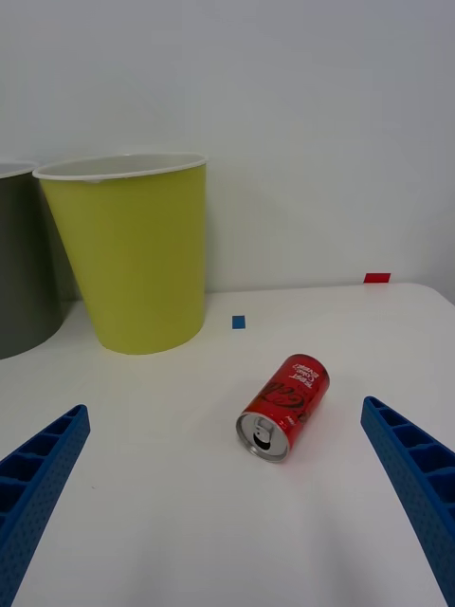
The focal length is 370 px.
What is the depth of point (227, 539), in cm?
27.3
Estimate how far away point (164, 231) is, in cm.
41.5
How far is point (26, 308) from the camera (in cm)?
49.2
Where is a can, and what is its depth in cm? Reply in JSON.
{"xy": [272, 422], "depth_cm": 31.0}
